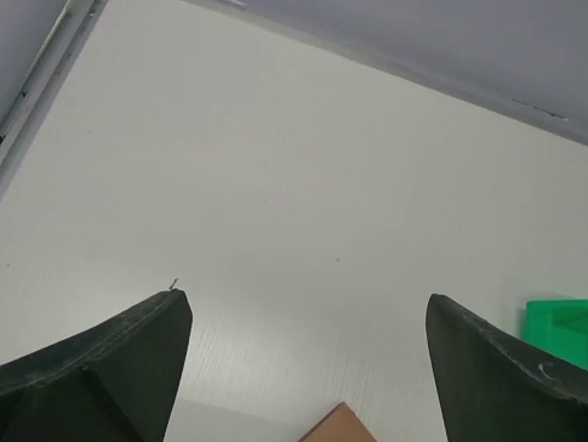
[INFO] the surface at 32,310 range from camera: 47.7 cm
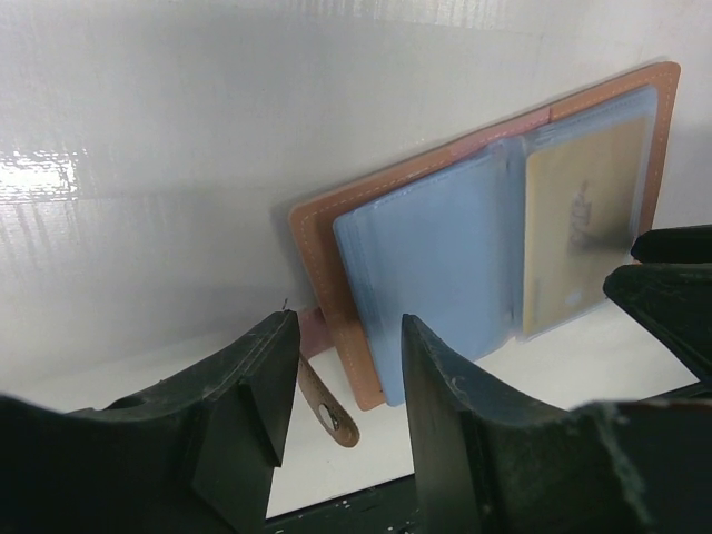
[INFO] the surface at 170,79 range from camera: 11.2 cm
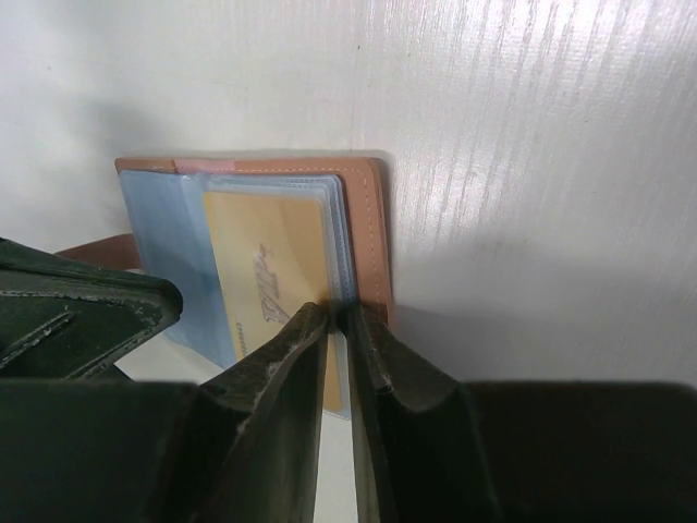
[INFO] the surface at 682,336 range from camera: 9.6 cm
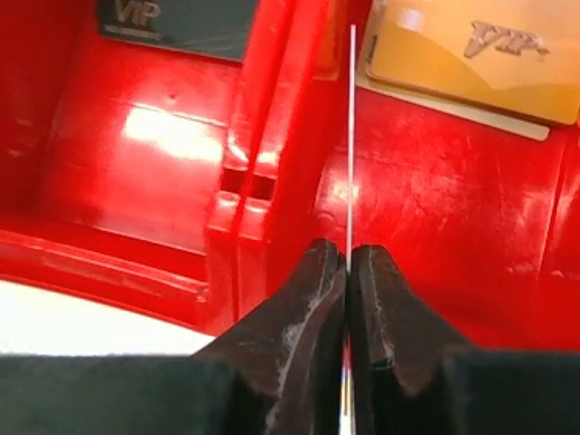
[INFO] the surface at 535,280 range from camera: 23.7 cm
